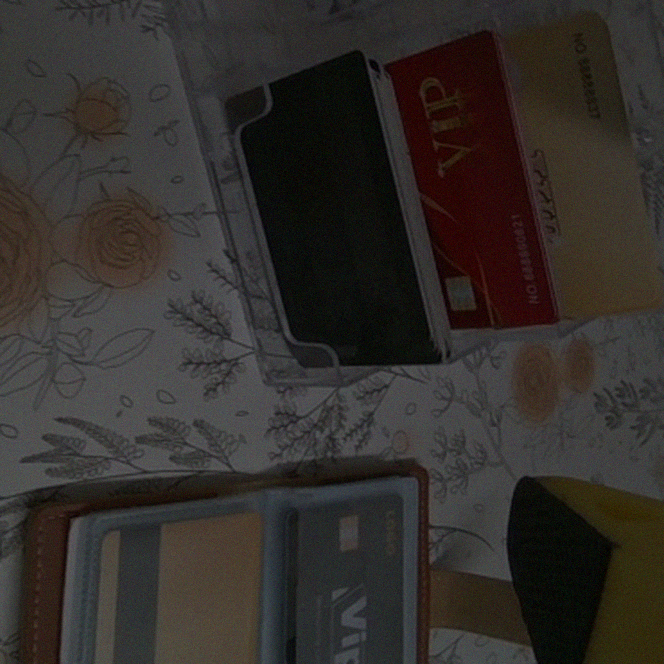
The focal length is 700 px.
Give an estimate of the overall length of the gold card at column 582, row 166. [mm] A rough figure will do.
87 mm
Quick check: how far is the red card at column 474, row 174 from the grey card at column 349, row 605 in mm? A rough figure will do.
147 mm
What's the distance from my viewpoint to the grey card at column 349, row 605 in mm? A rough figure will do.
232 mm
